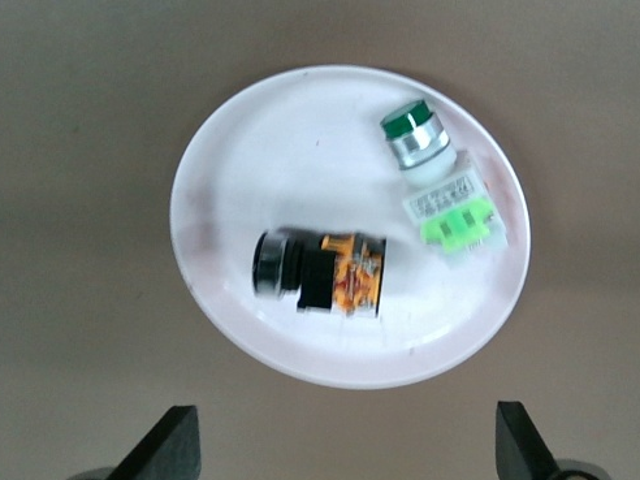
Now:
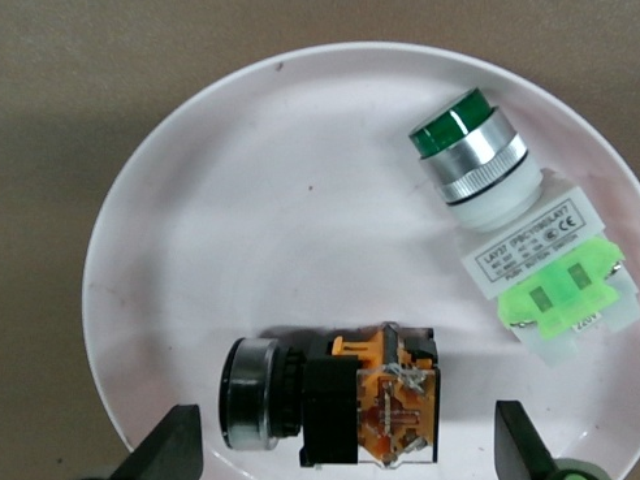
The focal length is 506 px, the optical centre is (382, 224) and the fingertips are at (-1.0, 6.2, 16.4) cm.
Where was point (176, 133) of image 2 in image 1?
[236, 105]
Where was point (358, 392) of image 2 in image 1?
[334, 271]
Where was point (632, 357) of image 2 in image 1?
[503, 268]
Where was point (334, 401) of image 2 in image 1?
[320, 275]
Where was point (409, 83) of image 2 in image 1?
[384, 88]
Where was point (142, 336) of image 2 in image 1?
[202, 223]
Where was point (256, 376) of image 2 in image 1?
[275, 256]
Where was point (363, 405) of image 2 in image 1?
[337, 279]
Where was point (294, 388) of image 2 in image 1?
[297, 265]
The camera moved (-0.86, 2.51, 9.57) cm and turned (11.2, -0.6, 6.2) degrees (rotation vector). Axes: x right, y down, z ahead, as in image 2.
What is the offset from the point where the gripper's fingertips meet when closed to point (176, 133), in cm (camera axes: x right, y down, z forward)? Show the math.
Same point in image 1: (236, 105)
Lens distortion: small
Without the rotation = (236, 105) rotated by (-11.2, 0.6, -6.2) degrees = (239, 222)
Shift in y = 222 − 133 = 89 px
Pixels from centre = 222 − 224 = -2 px
Depth = (focal length × move down − pixels from centre × move ahead) ÷ shift = (506 × 2.51 − (-2) × 9.57) ÷ 89 = (1270.06 − (-19.14)) ÷ 89 = 1289.2 ÷ 89 = 14.5 cm
Right of the camera = (x − centre x) × depth ÷ focal length = (176 − 382) × 14.5 ÷ 506 = -5.9 cm
Down from the camera = (y − centre y) × depth ÷ focal length = (133 − 224) × 14.5 ÷ 506 = -2.6 cm
From the fingertips = (right, down, depth) − fingertips = (-5.9, -2.6, 14.5) − (-1.0, 6.2, 16.4) = (-4.9, -8.8, -1.9) cm
Is that point where the fingertips would close? no
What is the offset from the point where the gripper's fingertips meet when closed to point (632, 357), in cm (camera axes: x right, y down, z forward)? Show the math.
Same point in image 1: (503, 268)
Lens distortion: small
Without the rotation = (503, 268) rotated by (-11.2, 0.6, -6.2) degrees = (523, 356)
Shift in x = 523 − 632 = -109 px
Pixels from centre = 523 − 382 = 141 px
Depth = (focal length × move right − pixels from centre × move ahead) ÷ shift = (506 × (-0.86) − 141 × 9.57) ÷ (-109) = (-435.16 − 1349.37) ÷ (-109) = -1784.53 ÷ (-109) = 16.4 cm
Right of the camera = (x − centre x) × depth ÷ focal length = (632 − 382) × 16.4 ÷ 506 = 8.1 cm
Down from the camera = (y − centre y) × depth ÷ focal length = (357 − 224) × 16.4 ÷ 506 = 4.3 cm
From the fingertips = (right, down, depth) − fingertips = (8.1, 4.3, 16.4) − (-1.0, 6.2, 16.4) = (9.1, -1.9, 0.0) cm
Is that point where the fingertips would close? no
